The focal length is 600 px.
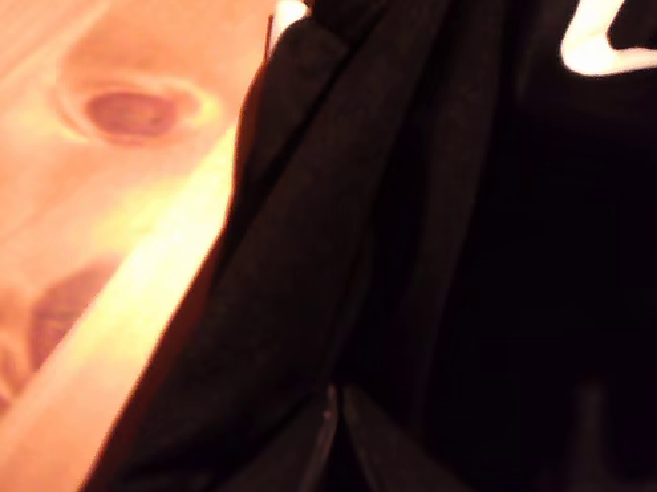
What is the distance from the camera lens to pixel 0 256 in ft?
0.498

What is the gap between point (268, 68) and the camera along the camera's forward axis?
0.583ft

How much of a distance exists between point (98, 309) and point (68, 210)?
28 millimetres

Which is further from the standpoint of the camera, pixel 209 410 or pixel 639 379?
pixel 639 379

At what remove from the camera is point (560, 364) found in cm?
19.2

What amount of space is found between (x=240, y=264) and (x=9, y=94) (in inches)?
3.30

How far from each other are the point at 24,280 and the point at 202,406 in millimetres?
57

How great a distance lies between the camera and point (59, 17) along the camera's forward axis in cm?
17.3

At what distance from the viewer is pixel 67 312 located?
152 millimetres

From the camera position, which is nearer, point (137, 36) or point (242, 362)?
point (242, 362)

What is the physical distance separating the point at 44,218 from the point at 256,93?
0.071 metres

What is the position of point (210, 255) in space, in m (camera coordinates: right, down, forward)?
(-0.033, 0.003, 0.166)

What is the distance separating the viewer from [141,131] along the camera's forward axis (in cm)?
17.0

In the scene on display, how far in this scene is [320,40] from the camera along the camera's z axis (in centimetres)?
17.9

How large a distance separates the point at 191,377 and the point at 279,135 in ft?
0.239

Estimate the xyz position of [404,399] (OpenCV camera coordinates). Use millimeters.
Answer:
(19, 39, 150)

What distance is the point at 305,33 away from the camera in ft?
0.589

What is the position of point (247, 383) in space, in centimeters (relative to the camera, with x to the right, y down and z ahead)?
(-1.8, 3.1, 13.2)

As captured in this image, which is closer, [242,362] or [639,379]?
[242,362]

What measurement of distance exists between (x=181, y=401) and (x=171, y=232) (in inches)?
1.92

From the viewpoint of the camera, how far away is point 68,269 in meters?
0.155
